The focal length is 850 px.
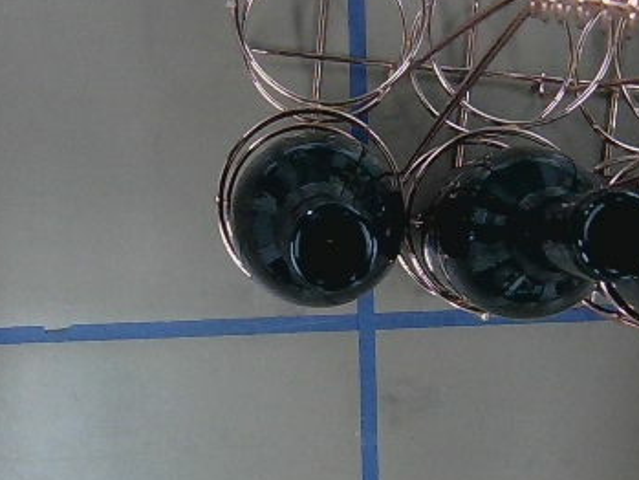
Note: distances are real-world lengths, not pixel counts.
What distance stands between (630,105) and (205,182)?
0.829 feet

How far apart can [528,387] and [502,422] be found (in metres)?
0.026

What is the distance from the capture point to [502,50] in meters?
0.500

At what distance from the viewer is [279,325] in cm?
49.8

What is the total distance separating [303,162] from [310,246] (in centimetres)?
9.7

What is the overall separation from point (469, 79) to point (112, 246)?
0.747 ft

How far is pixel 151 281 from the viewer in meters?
0.496

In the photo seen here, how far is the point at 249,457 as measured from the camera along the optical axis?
499mm

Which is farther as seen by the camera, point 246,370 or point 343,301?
point 246,370

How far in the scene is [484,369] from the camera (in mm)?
502

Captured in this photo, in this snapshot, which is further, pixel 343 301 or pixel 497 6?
pixel 497 6

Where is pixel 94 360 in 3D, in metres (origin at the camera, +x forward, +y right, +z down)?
(0.495, -0.133, 0.071)

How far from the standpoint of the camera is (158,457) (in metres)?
0.497

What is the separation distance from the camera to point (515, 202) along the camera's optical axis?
1.075ft

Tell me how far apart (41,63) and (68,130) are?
0.041 metres

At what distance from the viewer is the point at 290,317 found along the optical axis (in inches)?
19.62

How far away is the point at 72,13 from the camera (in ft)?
1.614

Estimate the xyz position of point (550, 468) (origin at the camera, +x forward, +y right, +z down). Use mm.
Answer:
(505, 140, 138)

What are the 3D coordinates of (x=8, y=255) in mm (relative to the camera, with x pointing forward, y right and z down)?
(493, -181, 9)

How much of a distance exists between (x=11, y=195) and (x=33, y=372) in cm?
10.4
